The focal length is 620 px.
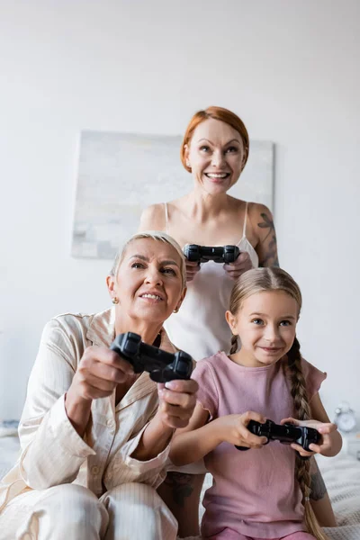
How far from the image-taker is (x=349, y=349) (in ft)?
11.8

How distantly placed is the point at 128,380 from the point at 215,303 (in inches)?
22.9

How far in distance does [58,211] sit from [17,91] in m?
0.77

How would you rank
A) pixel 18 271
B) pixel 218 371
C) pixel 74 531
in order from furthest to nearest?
pixel 18 271 → pixel 218 371 → pixel 74 531

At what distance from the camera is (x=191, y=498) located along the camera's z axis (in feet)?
4.98

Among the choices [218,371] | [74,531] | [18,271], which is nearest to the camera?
[74,531]

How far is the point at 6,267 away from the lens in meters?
3.51

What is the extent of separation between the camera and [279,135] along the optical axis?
12.3ft

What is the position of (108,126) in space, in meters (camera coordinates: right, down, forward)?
(-0.43, -0.85, 3.66)

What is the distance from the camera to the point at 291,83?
3795 millimetres

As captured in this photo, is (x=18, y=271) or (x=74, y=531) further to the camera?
(x=18, y=271)

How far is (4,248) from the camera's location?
11.6 feet

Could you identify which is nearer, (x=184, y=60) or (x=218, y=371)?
(x=218, y=371)

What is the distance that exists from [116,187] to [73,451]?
268 cm

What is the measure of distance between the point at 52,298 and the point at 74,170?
30.1 inches

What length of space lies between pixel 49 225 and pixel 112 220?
370mm

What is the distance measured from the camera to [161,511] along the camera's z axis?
1.11 metres

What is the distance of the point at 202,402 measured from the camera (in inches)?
55.2

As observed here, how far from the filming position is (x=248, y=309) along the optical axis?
1.42 meters

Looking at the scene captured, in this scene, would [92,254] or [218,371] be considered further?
[92,254]

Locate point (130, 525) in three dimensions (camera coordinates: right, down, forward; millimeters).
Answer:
(-84, 435, 1049)

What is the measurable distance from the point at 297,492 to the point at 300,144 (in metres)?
2.74

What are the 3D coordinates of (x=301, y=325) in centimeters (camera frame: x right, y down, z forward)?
(71, 32, 361)
